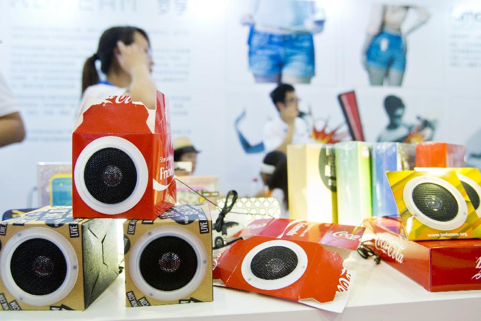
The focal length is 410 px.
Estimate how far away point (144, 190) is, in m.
0.402
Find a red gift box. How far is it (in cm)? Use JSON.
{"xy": [122, 160], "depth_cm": 40.5}
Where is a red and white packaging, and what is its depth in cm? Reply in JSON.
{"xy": [279, 256], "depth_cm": 43.5}
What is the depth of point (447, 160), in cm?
58.5
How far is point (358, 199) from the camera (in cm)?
64.0
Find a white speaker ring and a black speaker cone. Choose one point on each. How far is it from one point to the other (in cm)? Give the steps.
White speaker ring: pixel (138, 168), depth: about 40.4 cm
Black speaker cone: pixel (168, 263), depth: about 39.9 cm
Offset in the image plane: about 9.8 cm
Depth offset = 40.4 - 39.9 = 0.5 cm
Total distance = sqrt(offset in the image plane^2 + depth offset^2) = sqrt(9.8^2 + 0.5^2) = 9.8 cm
